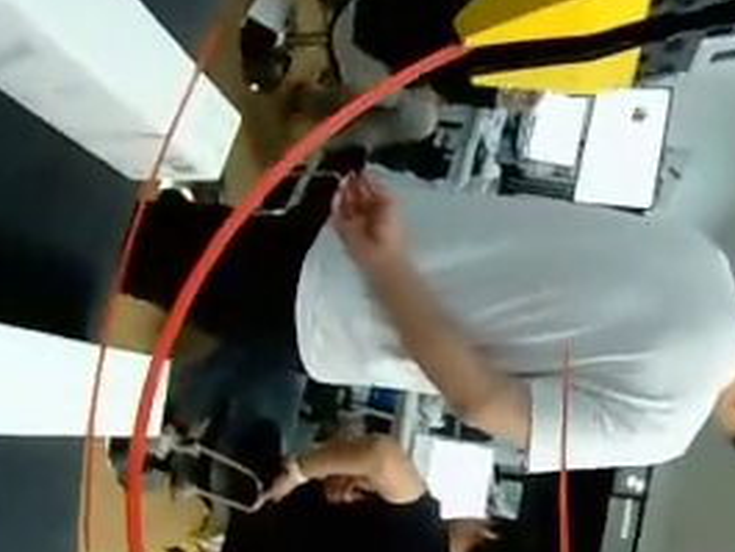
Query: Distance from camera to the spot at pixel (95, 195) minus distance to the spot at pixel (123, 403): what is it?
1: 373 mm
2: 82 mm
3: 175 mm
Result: 2: 82 mm
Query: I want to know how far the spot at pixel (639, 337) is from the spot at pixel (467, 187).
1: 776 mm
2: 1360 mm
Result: 2: 1360 mm
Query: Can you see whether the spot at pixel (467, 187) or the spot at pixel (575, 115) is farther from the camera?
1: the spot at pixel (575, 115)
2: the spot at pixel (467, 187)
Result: 1: the spot at pixel (575, 115)
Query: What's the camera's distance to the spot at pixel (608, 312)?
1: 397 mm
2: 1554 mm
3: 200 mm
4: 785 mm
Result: 4: 785 mm
